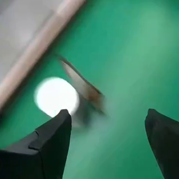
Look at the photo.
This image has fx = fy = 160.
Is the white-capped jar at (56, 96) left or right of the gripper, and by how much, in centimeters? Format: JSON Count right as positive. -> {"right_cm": -5.3}
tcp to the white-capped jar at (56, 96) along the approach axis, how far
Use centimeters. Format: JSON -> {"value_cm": 8.4}
